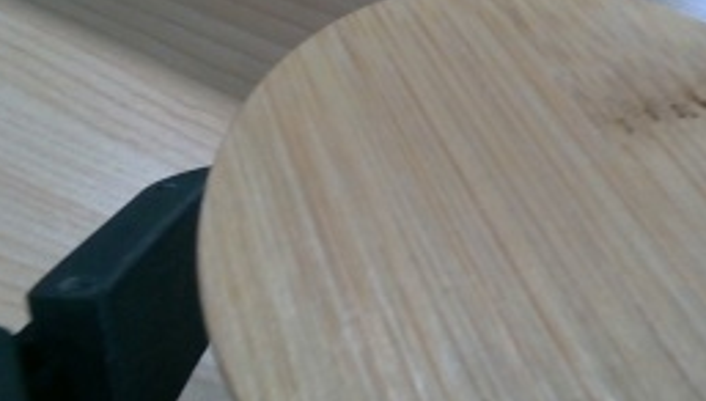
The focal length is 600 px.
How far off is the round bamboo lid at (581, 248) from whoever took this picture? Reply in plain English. The camera is separated from the round bamboo lid at (581, 248) by 5.3 centimeters.
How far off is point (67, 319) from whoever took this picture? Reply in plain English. The camera is separated from point (67, 319) by 7.0 centimeters.
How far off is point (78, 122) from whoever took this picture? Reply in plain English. The camera is separated from point (78, 122) by 17.6 centimeters.
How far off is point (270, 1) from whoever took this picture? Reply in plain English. The camera is separated from point (270, 1) by 20.5 centimeters.
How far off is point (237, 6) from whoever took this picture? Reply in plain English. The camera is separated from point (237, 6) by 20.4 centimeters.
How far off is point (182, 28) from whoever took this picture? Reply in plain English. The camera is separated from point (182, 28) by 19.8 centimeters.
